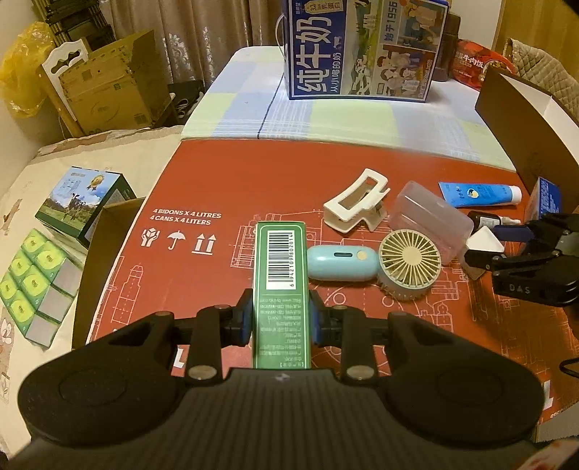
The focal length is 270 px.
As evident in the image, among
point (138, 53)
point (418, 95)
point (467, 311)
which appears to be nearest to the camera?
point (467, 311)

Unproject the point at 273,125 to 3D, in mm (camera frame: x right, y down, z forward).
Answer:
(-14, -162, 401)

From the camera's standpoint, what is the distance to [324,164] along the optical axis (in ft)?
1.144

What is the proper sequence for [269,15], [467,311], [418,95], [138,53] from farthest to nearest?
[269,15], [138,53], [418,95], [467,311]

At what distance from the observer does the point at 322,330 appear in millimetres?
104

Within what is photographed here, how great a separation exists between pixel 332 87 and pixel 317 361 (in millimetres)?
428

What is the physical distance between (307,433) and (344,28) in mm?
467

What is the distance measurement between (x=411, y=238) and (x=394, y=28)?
353 millimetres

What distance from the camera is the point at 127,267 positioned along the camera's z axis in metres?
0.267

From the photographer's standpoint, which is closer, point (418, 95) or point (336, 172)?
point (336, 172)

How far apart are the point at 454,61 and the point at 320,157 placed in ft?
1.794

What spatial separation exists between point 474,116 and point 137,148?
40.08 inches

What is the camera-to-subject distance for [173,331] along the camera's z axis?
0.292 ft

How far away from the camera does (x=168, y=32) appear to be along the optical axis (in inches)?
47.34

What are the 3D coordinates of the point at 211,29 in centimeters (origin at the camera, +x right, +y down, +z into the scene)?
(-41.2, -116.8, 121.3)

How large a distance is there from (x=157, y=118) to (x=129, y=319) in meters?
1.072

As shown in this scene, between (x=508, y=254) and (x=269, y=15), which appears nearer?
(x=508, y=254)

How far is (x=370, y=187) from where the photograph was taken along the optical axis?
30.0 centimetres

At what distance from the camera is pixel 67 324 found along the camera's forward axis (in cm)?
47.7

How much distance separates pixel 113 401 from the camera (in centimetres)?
4.2

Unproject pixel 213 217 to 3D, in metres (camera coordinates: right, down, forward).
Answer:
(-0.079, -0.014, 0.304)

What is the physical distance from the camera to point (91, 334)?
21.9cm

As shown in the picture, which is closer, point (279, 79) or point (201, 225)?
point (201, 225)
